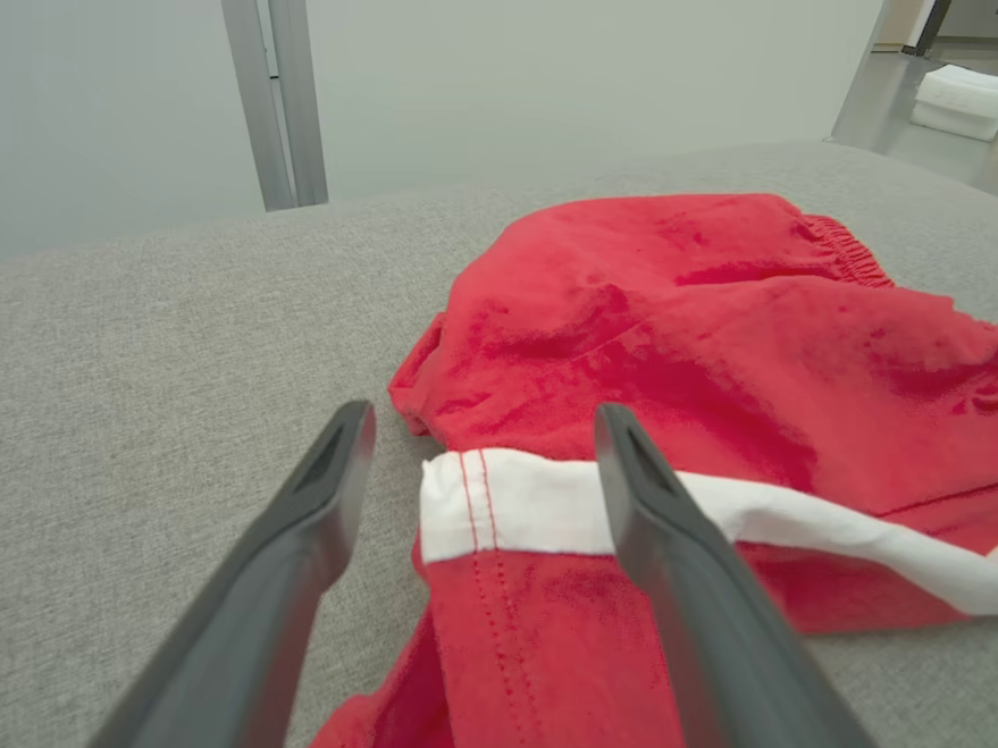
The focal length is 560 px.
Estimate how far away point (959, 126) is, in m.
2.067
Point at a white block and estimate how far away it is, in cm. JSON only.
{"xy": [969, 101], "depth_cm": 200.9}
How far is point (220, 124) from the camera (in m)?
0.576
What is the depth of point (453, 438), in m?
0.150
